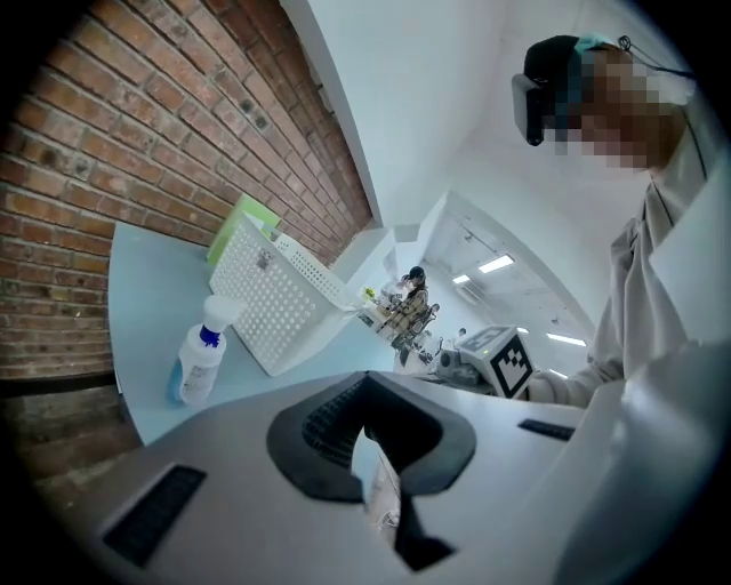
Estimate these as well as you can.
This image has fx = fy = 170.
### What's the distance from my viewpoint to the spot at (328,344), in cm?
58.9 cm

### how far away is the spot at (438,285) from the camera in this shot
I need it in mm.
5945 mm

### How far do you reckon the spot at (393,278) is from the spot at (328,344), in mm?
3307 mm

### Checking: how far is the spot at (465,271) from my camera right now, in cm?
495.4 cm

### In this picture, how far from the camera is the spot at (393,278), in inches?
148.6 in

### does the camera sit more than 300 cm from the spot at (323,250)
no

